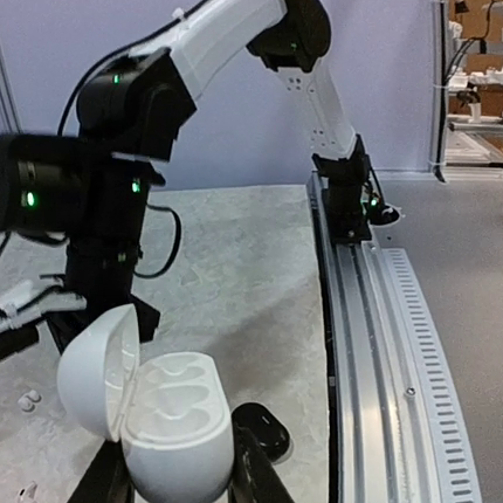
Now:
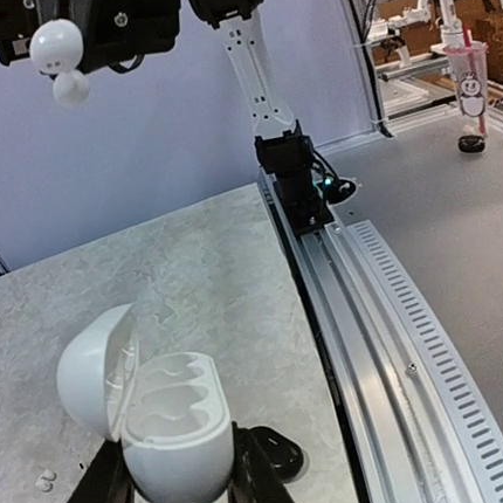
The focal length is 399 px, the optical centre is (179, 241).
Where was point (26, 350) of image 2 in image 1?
[42, 275]
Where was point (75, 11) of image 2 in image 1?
moved
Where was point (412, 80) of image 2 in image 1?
[477, 137]
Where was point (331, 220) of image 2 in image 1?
[369, 239]
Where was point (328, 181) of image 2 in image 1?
[373, 203]
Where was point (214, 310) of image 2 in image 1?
[237, 287]
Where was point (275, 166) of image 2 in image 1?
[329, 174]
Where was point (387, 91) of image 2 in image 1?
[451, 140]
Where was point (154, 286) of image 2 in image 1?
[185, 249]
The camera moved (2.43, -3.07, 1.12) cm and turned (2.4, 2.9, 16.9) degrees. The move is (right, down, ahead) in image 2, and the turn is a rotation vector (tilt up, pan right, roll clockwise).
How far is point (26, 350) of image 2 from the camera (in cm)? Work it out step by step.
Match in image 1: (42, 275)
Lens distortion: too large to triangulate
Depth by eye ≈ 63.9 cm
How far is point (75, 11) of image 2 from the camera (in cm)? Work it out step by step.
Match in image 1: it moved, so can't triangulate
Depth by eye ≈ 11.8 cm
